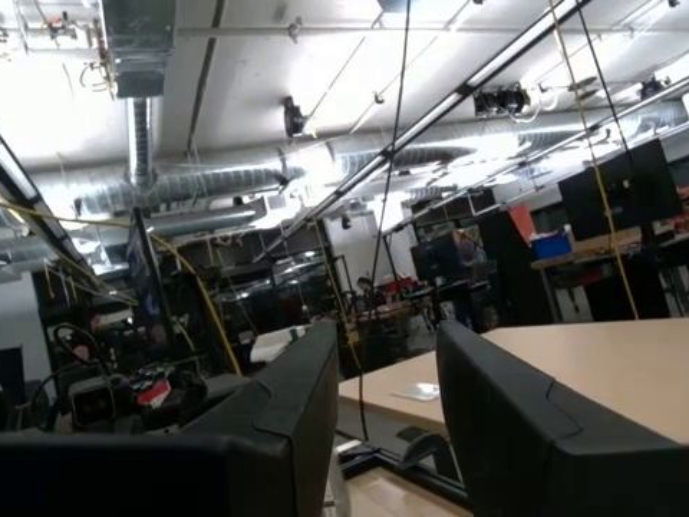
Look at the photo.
1. Report the depth value at point (x=346, y=208). Say it as you would aloud.
Five hundred eighty-one centimetres
2. Compute the depth of point (x=197, y=177) in camera coordinates. Say it as you would aloud.
Four hundred thirty-five centimetres
3. Tell me the distance from the viewpoint to point (x=183, y=88). Say it as you would aloud.
Three hundred forty-three centimetres
4. Next: point (x=277, y=111) or point (x=223, y=84), which is closer to the camera?
Point (x=223, y=84)
5. camera to point (x=424, y=216) distance pls
Say it as you would aloud.
Five hundred fifty-four centimetres
6. Report the depth value at point (x=75, y=379). Say it as you would aloud.
Fifty-nine centimetres
